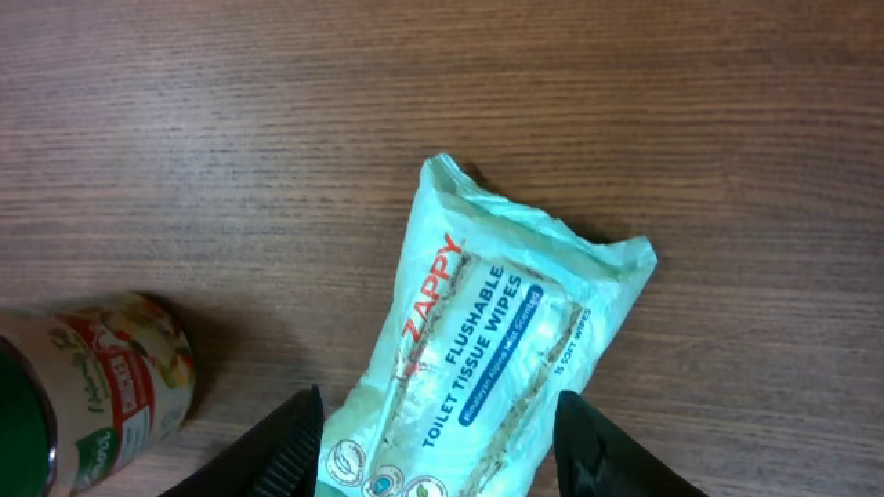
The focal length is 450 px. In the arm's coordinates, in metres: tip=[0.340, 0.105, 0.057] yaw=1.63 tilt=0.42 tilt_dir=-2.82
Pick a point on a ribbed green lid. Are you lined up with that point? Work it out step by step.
Ribbed green lid: pixel (22, 423)
Going straight down, the gripper lands at: (453, 361)
Error right in the image: about -0.107 m
Error up in the image: about -0.010 m
Image right, in the arm's axes = (cos(yaw), sin(yaw)) = (cos(1.63), sin(1.63)) = (-0.059, 0.998)
Image up, in the arm's axes = (-sin(yaw), cos(yaw)) = (-0.998, -0.059)
Move = error right * image right + error up * image up = -0.107 * (-0.059, 0.998) + (-0.010) * (-0.998, -0.059) = (0.016, -0.106) m
Target = tip + move = (0.340, 0.105) + (0.016, -0.106) = (0.356, -0.001) m
Length of the move = sqrt(0.016^2 + (-0.106)^2) = 0.107 m
Lined up (within 0.02 m)? 0.107 >= 0.02, so no
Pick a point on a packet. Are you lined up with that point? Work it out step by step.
Packet: pixel (514, 294)
Going straight down, the gripper lands at: (453, 361)
Error right in the image: about 0.017 m
Error up in the image: about 0.020 m
Image right, in the arm's axes = (cos(yaw), sin(yaw)) = (cos(1.63), sin(1.63)) = (-0.059, 0.998)
Image up, in the arm's axes = (-sin(yaw), cos(yaw)) = (-0.998, -0.059)
Move = error right * image right + error up * image up = 0.017 * (-0.059, 0.998) + 0.020 * (-0.998, -0.059) = (-0.021, 0.016) m
Target = tip + move = (0.340, 0.105) + (-0.021, 0.016) = (0.319, 0.121) m
Length of the move = sqrt((-0.021)^2 + 0.016^2) = 0.026 m
Lined up (within 0.02 m)? 0.026 >= 0.02, so no
